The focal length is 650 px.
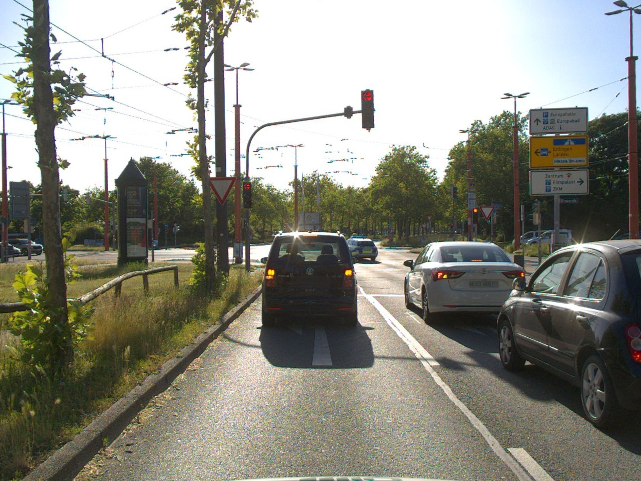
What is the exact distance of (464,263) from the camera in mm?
11391

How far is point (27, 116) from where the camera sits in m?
6.51

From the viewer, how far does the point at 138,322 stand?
9.13 metres

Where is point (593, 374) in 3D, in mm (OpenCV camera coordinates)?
(2352, 1101, 5595)

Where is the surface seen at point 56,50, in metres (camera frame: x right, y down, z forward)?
(-2.70, -1.85, 6.59)

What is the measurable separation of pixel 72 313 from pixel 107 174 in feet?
236

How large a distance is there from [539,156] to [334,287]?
17.1m

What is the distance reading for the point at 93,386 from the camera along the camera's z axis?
6041mm

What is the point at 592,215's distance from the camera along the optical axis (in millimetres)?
74703

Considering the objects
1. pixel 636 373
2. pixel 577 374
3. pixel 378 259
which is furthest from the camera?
pixel 378 259

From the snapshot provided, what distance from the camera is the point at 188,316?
10613mm

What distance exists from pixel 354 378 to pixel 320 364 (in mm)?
965

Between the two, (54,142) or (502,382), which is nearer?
(54,142)

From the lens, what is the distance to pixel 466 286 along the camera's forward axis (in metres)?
11.3

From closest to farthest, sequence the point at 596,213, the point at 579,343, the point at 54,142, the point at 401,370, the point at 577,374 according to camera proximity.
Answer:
the point at 579,343 < the point at 577,374 < the point at 54,142 < the point at 401,370 < the point at 596,213

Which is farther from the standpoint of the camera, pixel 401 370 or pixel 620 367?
pixel 401 370

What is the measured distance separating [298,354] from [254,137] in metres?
13.3

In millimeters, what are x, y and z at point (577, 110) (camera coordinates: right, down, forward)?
(10040, -4837, 25263)

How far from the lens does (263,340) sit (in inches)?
386

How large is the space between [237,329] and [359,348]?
8.40 feet

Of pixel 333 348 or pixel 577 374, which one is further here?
pixel 333 348

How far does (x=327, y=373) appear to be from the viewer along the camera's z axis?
7.50 m

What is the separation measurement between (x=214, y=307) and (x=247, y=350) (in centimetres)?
310
